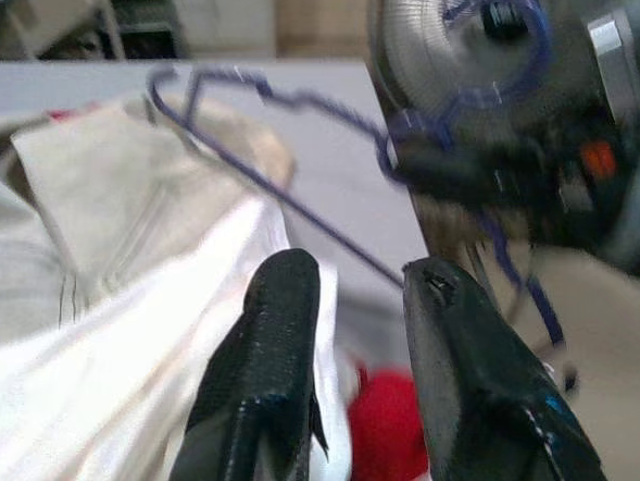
Give the range difference of pixel (63, 147) relative to pixel (536, 159).
[A] 0.152 m
[B] 0.083 m

B

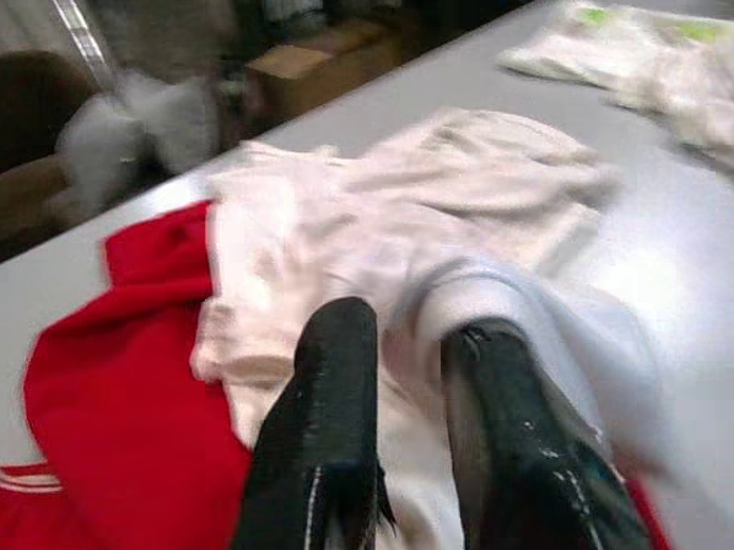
Give the range difference of pixel (519, 258) relative to pixel (406, 302).
[A] 2.066 m
[B] 1.031 m
[C] 0.515 m
[D] 0.257 m

D

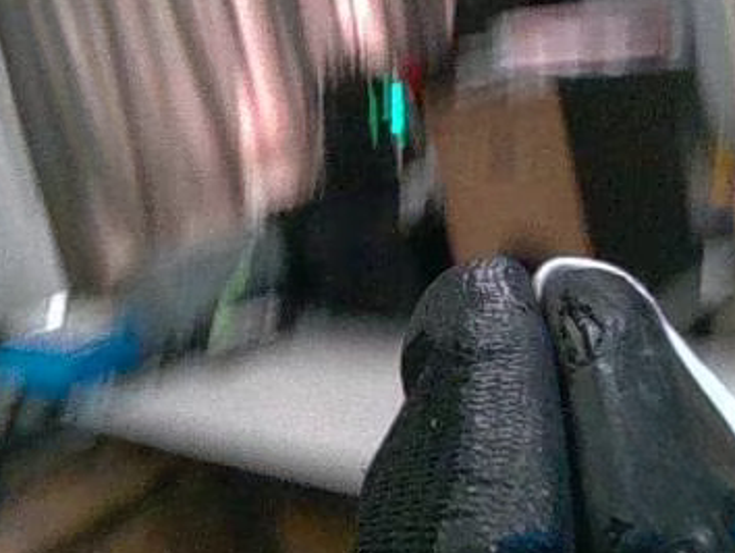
Give the range difference of pixel (424, 304) relative to pixel (553, 441).
[A] 0.023 m
[B] 0.012 m

A

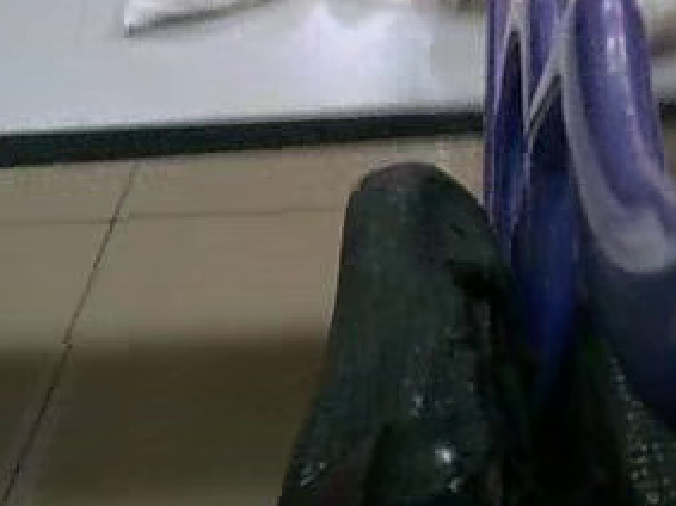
Give the range difference of pixel (108, 8) relative to pixel (366, 299).
[A] 0.372 m
[B] 1.517 m
[C] 0.752 m

A

